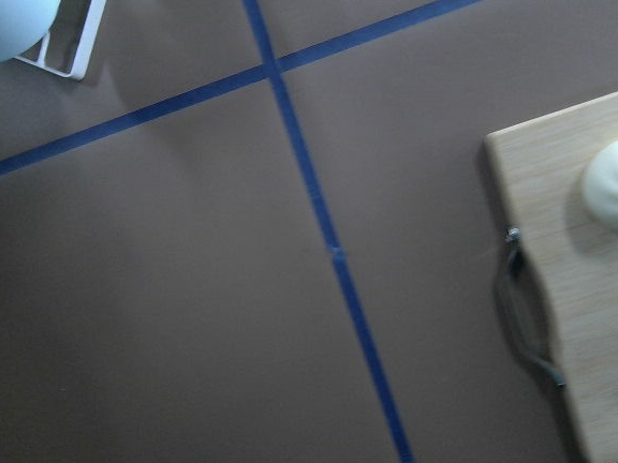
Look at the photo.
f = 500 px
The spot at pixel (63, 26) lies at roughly 35.1 cm from the camera.
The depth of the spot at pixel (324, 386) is 36.5 cm.
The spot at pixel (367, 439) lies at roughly 36.6 cm from the camera.
